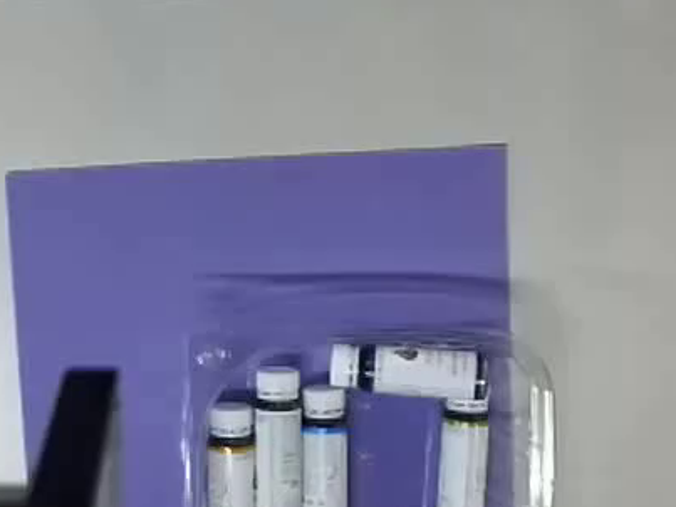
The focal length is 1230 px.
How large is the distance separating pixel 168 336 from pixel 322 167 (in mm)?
118

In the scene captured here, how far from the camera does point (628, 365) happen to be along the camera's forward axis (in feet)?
2.257

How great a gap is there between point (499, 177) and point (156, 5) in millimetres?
199

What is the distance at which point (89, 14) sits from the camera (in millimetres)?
600

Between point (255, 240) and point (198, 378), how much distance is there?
0.252 ft

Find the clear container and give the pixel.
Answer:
(539, 464)

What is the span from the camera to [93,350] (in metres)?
0.615

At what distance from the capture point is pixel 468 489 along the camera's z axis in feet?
2.119

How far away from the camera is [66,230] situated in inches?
23.86

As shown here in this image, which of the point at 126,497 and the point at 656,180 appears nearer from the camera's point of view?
the point at 126,497

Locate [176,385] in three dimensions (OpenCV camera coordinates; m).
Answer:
(-0.083, 0.068, 0.626)

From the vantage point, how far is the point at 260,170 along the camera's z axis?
627 mm

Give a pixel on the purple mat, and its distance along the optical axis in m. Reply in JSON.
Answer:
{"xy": [101, 244], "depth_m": 0.611}

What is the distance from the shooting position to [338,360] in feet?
2.053

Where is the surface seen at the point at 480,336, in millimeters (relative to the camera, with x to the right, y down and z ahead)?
(74, 45, 663)

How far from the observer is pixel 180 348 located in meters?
0.625

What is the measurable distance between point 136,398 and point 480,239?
0.652 feet
